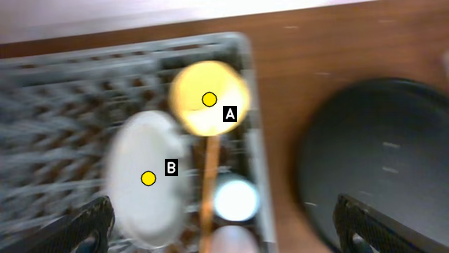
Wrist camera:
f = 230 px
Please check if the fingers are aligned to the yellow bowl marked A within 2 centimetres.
No

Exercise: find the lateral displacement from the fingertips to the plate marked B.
Left: 11.3 centimetres

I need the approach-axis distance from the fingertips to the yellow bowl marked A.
23.1 centimetres

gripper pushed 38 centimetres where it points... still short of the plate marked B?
No

